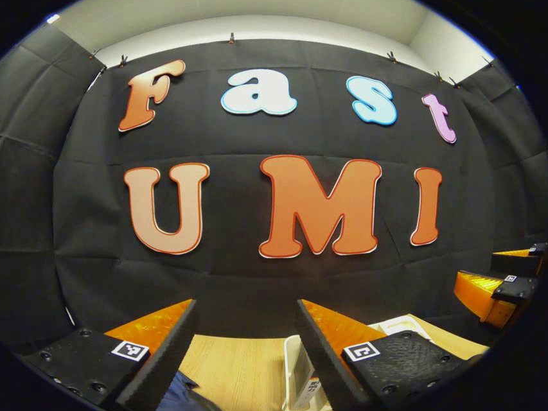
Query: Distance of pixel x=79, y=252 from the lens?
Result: approximately 45.8 centimetres
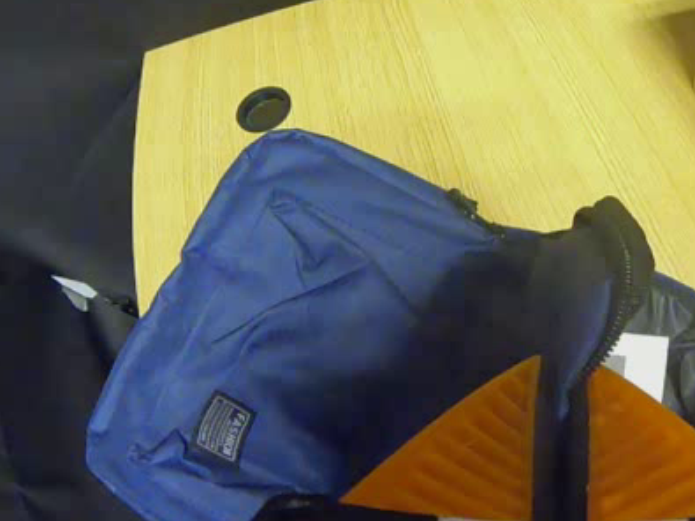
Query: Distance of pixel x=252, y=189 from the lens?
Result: approximately 38.8 centimetres
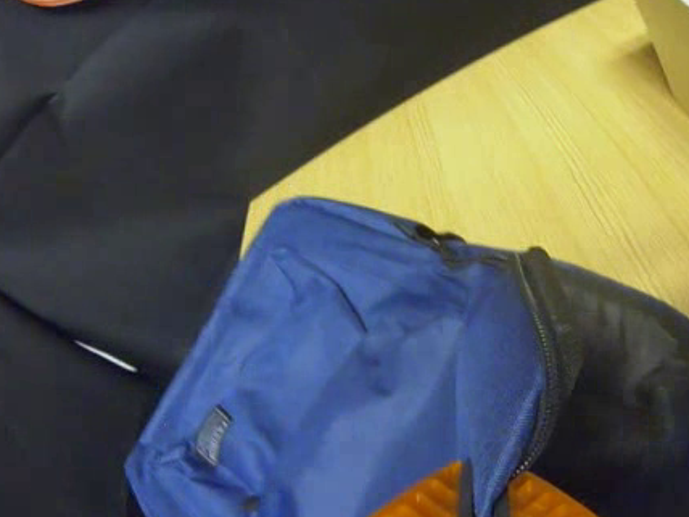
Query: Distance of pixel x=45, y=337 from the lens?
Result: approximately 68.6 centimetres
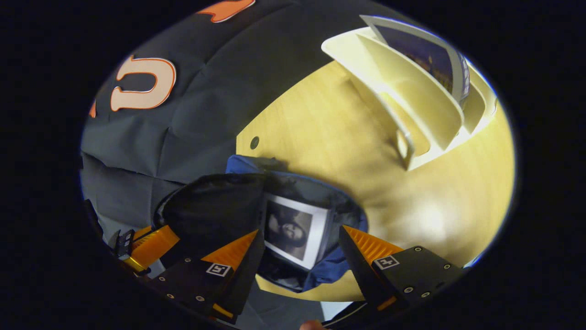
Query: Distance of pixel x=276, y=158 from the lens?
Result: approximately 45.5 centimetres
